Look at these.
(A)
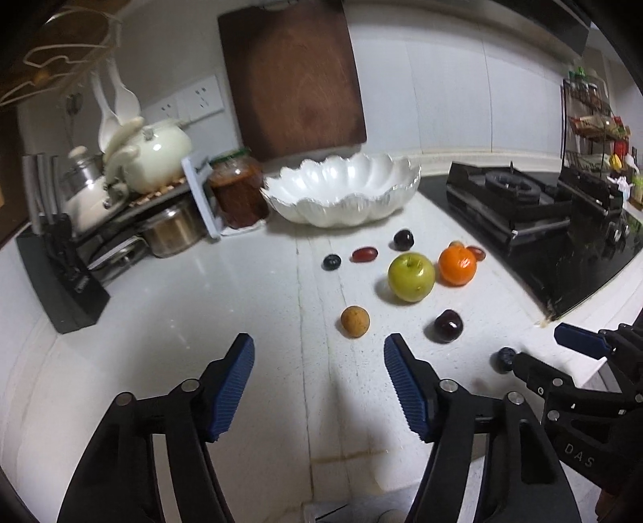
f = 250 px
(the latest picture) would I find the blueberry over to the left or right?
Right
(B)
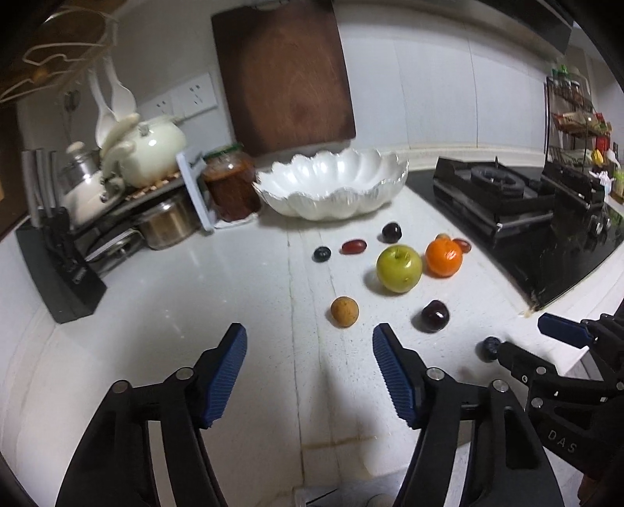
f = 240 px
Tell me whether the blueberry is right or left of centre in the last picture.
Right
